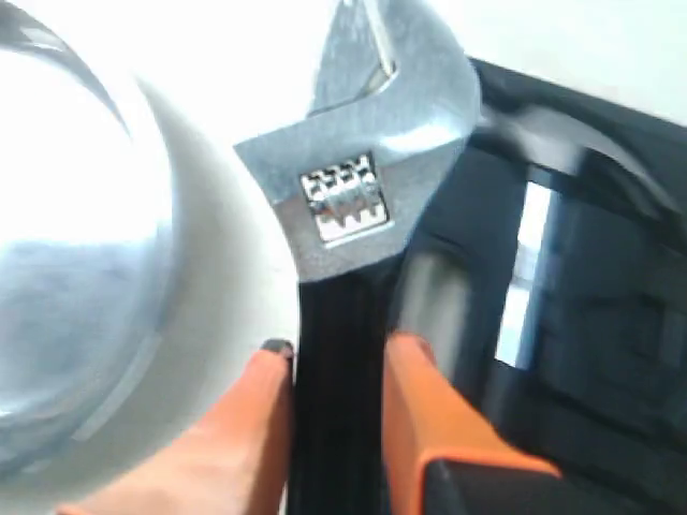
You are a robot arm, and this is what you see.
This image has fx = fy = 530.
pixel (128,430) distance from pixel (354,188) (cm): 20.3
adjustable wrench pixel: (360,161)
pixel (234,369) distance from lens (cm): 24.7
